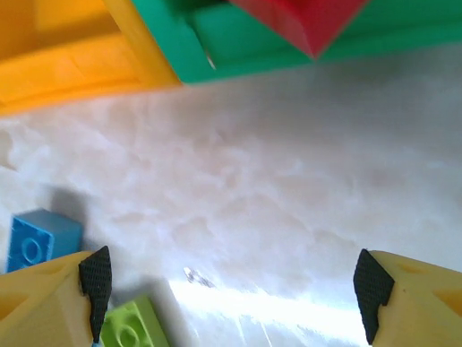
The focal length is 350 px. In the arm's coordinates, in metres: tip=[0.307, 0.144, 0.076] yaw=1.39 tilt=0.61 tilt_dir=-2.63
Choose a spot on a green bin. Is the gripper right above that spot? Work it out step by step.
Green bin: at (238, 42)
Where the gripper would land: (292, 215)
Offset right in the picture ≈ -0.009 m
Offset up in the picture ≈ 0.067 m
Picture right, in the arm's axes = (cos(yaw), sin(yaw)) = (cos(1.39), sin(1.39)) = (0.180, 0.984)
Picture up, in the arm's axes = (-sin(yaw), cos(yaw)) = (-0.984, 0.180)
Move = offset right × picture right + offset up × picture up = -0.009 × (0.180, 0.984) + 0.067 × (-0.984, 0.180) = (-0.068, 0.003) m
Goal = tip + move = (0.307, 0.144) + (-0.068, 0.003) = (0.239, 0.147) m
Length of the move = √((-0.068)² + 0.003²) = 0.068 m
Lined up (within 0.02 m)? 0.068 ≥ 0.02, so no
